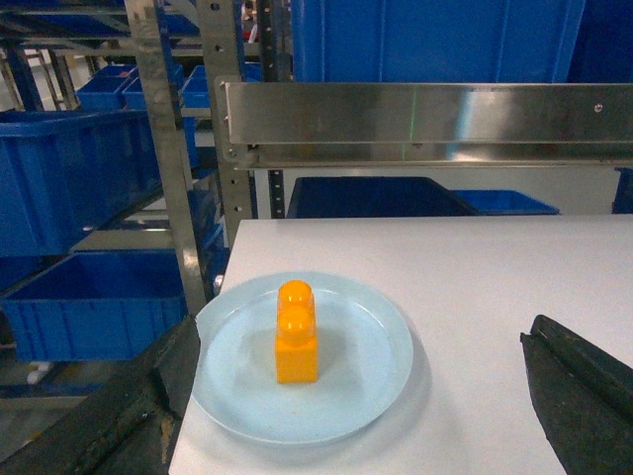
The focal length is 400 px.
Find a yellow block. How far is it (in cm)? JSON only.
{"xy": [295, 332], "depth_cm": 28.3}
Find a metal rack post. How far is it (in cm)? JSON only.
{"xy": [174, 149], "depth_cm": 57.6}
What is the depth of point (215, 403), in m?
0.28
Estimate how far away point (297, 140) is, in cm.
47.0
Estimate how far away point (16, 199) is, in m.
0.49
